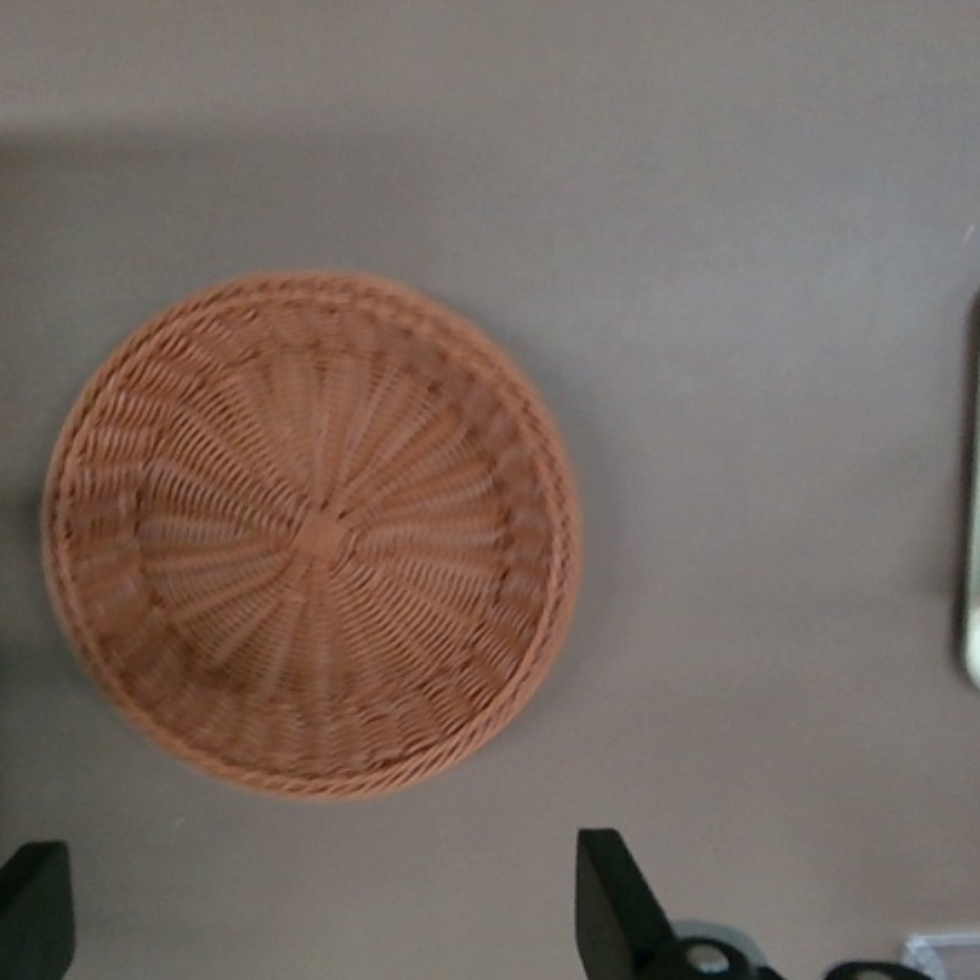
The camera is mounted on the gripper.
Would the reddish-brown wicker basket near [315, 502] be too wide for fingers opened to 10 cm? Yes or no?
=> yes
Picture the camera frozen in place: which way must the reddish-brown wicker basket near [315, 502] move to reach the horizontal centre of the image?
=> right
